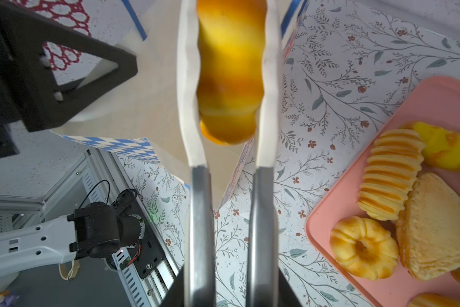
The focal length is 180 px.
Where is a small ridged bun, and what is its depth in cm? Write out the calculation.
Pixel: (395, 159)
Opposite edges: (374, 218), (407, 129)
Size in pixels = √((407 − 374)² + (218 − 129)²) = 95 px
True size ≈ 14.7 cm
Distance = focal length × true size ÷ size in pixels = 180 × 14.7 ÷ 95 = 27.9 cm
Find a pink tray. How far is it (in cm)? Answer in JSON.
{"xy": [437, 110], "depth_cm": 32.9}
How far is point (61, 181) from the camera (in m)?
0.573
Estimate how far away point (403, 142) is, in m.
0.290
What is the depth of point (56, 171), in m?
0.557
